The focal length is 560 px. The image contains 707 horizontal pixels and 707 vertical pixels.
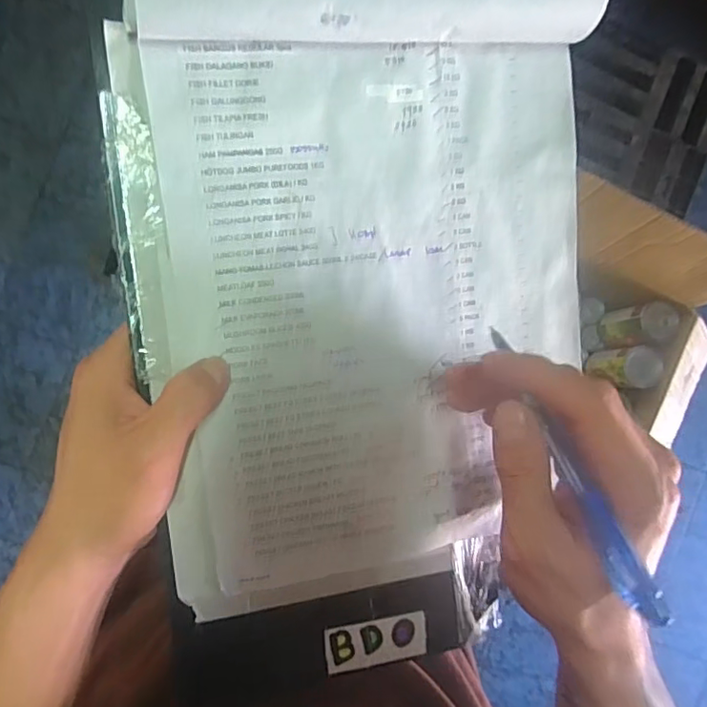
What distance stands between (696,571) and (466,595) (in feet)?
5.620

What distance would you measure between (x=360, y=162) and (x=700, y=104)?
1551mm

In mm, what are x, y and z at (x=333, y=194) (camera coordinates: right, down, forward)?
(-11, -75, 274)

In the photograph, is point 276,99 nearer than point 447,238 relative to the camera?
Yes

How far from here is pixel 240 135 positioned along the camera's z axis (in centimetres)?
25.6

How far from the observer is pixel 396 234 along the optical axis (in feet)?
0.939

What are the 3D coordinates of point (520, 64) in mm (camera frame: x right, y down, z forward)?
(82, -144, 304)

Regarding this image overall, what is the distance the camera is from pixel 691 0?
57.43 inches

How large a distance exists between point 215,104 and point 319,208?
6.4 cm

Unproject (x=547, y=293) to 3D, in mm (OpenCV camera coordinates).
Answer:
(103, -31, 319)

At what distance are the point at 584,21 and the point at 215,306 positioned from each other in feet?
0.736

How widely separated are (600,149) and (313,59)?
4.447 ft

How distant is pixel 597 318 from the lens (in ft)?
3.848

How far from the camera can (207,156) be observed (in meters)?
0.252

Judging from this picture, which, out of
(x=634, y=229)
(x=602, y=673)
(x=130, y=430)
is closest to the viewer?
(x=130, y=430)

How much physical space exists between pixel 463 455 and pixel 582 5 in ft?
0.736

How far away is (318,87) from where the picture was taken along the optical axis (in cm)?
26.8

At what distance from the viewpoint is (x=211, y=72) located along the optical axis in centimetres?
25.1

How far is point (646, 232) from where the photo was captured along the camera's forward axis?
0.927 metres

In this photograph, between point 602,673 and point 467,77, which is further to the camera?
point 467,77

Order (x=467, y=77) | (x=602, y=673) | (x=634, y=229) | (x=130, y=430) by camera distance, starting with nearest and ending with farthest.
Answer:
(x=130, y=430) < (x=602, y=673) < (x=467, y=77) < (x=634, y=229)

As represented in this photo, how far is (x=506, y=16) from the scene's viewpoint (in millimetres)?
280

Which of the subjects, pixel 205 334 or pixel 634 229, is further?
pixel 634 229
